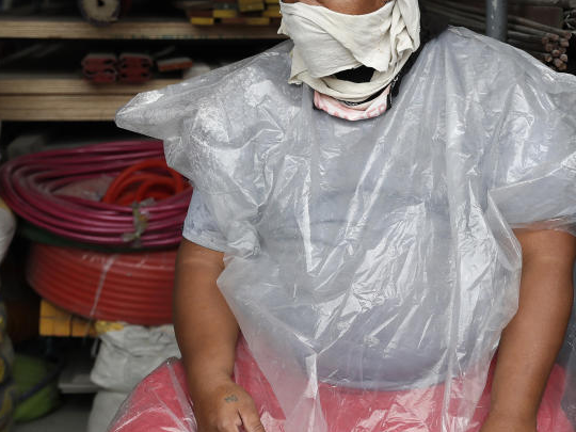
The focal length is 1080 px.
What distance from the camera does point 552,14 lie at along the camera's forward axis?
2.80m

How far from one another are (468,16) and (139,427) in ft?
6.19

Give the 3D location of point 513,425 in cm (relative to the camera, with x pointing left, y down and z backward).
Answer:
(-42, 39, -200)

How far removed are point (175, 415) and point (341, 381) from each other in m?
0.35

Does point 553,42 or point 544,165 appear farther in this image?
point 553,42

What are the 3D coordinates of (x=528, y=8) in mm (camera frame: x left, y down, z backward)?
(-683, -591, -3035)

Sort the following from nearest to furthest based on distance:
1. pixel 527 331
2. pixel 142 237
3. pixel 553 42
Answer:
pixel 527 331 → pixel 553 42 → pixel 142 237

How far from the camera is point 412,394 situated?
215 centimetres

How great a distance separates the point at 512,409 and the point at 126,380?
6.36 feet

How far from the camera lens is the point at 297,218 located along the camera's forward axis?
2284 millimetres

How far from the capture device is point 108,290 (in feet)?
12.3

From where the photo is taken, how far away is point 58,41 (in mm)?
5475

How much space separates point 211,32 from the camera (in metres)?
4.13

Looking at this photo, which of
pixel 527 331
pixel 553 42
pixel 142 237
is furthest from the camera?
pixel 142 237

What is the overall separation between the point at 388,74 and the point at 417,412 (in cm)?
74

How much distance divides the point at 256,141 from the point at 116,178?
1.74m

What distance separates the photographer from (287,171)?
7.59 feet

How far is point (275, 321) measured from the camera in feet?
7.31

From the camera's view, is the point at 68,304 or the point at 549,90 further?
the point at 68,304

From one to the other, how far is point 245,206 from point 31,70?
7.79 feet

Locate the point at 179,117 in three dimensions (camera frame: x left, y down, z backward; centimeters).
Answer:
(25, -22, -248)

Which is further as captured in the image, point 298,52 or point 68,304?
point 68,304

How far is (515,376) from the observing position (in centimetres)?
207
